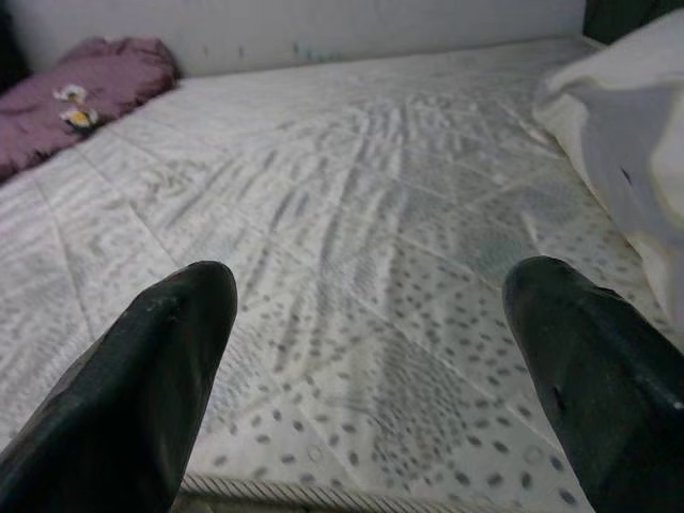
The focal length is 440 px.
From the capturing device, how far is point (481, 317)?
0.343 meters

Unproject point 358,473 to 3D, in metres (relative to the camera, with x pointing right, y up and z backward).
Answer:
(0.008, -0.124, -0.248)

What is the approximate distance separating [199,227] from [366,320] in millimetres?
279

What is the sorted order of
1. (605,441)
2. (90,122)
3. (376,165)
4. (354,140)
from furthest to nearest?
(90,122) → (354,140) → (376,165) → (605,441)

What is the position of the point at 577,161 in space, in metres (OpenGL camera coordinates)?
(0.272, 0.111, -0.504)

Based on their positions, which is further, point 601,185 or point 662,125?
point 601,185

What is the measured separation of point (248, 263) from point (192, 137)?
523 mm

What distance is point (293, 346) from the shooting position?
1.107 feet

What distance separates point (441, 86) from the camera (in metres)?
0.948

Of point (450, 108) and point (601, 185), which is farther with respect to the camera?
point (450, 108)

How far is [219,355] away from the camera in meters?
0.096

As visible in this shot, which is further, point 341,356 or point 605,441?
point 341,356

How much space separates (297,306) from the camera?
0.379m

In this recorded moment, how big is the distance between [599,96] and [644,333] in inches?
19.10

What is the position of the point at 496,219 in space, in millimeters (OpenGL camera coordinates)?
(164, 41, -470)

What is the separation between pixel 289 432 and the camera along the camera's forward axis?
0.904 ft

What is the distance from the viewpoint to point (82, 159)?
0.843 m

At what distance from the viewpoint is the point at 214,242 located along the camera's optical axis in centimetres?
49.7

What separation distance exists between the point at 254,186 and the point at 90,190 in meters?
0.286

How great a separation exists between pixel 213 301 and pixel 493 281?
0.332m

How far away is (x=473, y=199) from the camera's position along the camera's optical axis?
0.511 meters

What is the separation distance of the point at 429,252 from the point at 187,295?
0.365 meters

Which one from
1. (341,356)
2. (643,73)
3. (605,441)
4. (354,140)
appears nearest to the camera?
(605,441)
